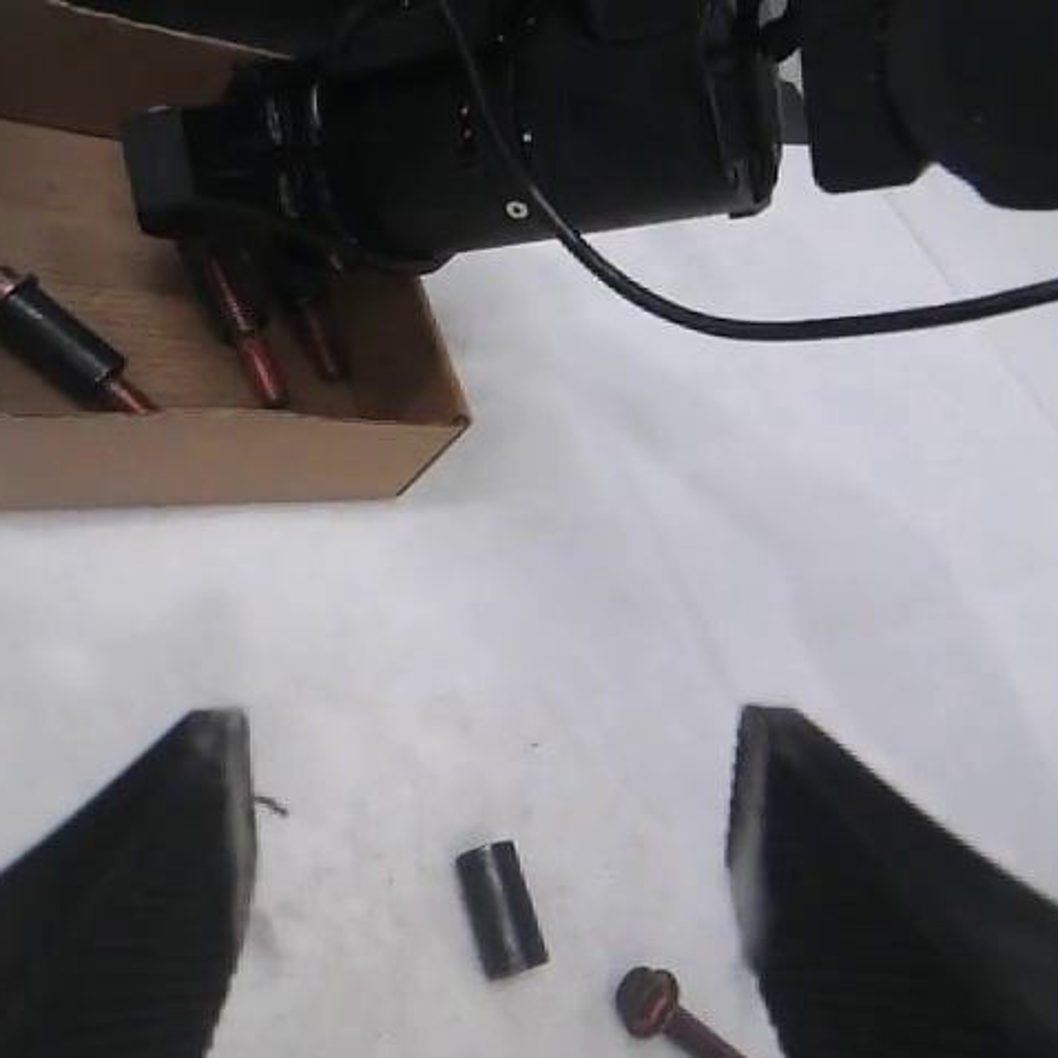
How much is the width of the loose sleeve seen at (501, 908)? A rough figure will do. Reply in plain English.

Looks like 18 mm.

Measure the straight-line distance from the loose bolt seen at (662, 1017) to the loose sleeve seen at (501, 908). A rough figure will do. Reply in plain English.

They're about 57 mm apart.

